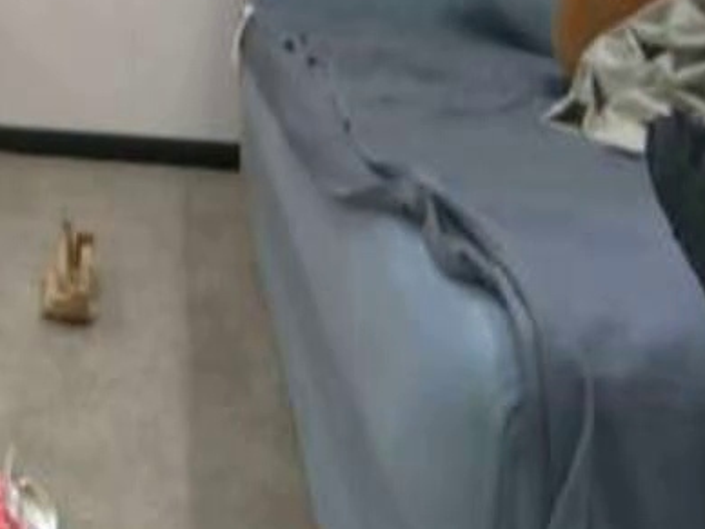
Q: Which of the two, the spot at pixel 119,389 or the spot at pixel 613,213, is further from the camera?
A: spot at pixel 119,389
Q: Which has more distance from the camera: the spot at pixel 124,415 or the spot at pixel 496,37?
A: spot at pixel 496,37
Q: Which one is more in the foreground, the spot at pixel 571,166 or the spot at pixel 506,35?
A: spot at pixel 571,166
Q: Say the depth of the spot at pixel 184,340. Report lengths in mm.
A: 1231
